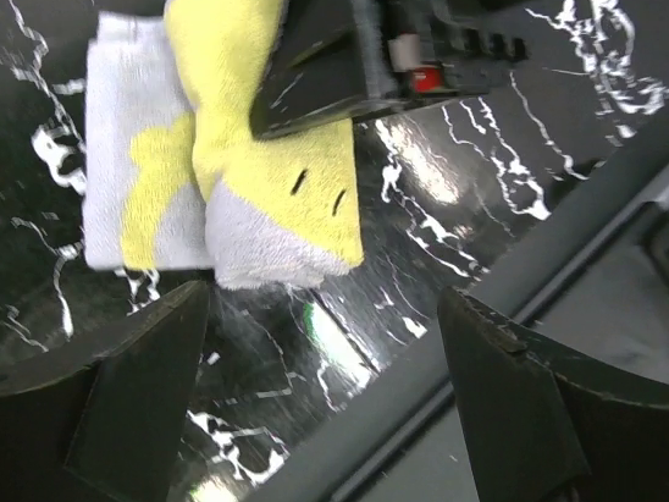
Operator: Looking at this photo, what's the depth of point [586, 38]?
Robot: 11.8 inches from the camera.
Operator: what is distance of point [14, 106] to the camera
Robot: Its depth is about 8.8 inches.
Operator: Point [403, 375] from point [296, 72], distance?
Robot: I'd say 6.7 inches.
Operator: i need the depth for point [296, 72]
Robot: About 6.8 inches.
